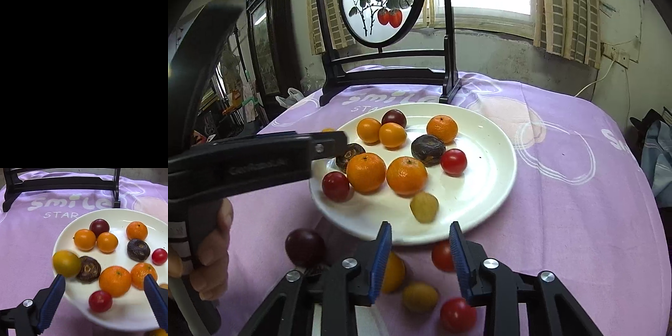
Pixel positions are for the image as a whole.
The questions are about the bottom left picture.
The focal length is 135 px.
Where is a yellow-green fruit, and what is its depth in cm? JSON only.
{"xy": [66, 263], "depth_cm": 16.8}
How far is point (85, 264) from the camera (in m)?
0.20
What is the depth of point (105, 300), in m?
0.16
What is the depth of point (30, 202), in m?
0.36
